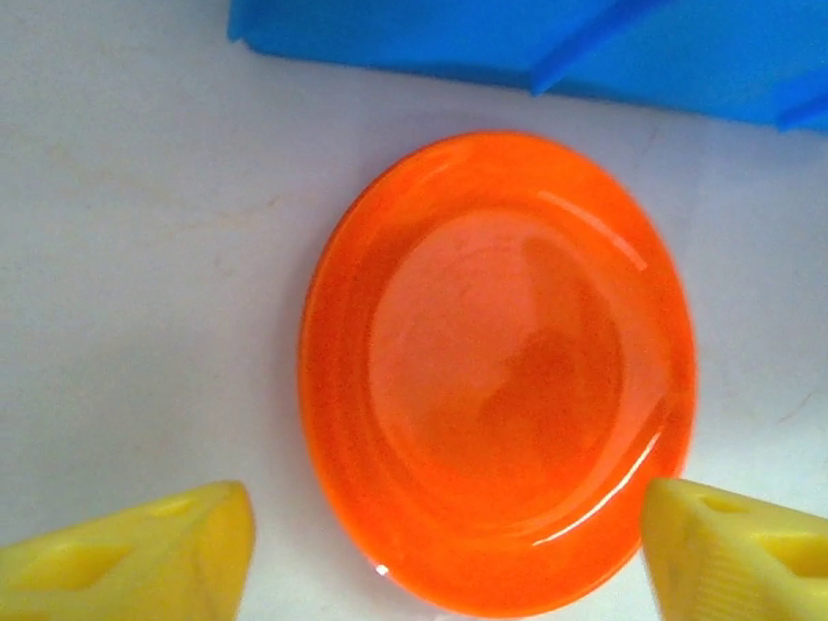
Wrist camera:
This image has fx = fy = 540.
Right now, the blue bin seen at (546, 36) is 133 millimeters from the gripper tips.
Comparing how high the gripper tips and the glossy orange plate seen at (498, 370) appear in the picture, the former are lower.
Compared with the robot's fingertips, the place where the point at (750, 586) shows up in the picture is lower.
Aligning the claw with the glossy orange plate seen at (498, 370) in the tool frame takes 18 millimeters right and 23 millimeters down.
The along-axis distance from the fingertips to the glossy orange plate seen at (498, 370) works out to 82 millimeters.
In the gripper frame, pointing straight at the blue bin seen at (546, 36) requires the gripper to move up.
